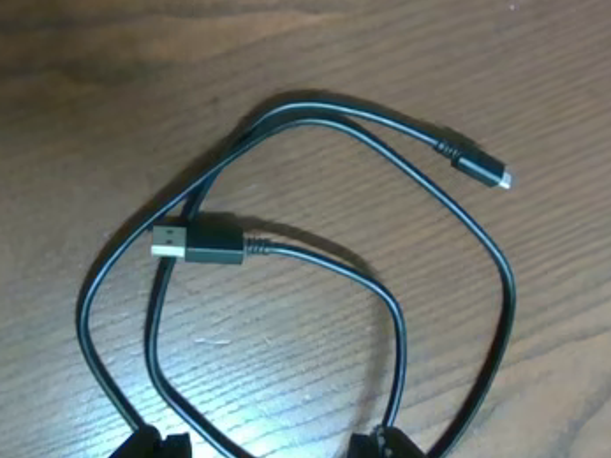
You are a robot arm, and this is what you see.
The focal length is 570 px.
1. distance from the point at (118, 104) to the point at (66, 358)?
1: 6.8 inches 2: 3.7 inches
2
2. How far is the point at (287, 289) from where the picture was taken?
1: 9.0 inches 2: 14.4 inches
1
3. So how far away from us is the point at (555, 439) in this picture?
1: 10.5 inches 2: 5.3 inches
1
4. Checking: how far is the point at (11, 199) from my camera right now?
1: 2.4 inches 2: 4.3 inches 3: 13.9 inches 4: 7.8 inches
4
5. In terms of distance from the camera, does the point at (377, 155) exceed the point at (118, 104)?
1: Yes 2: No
1
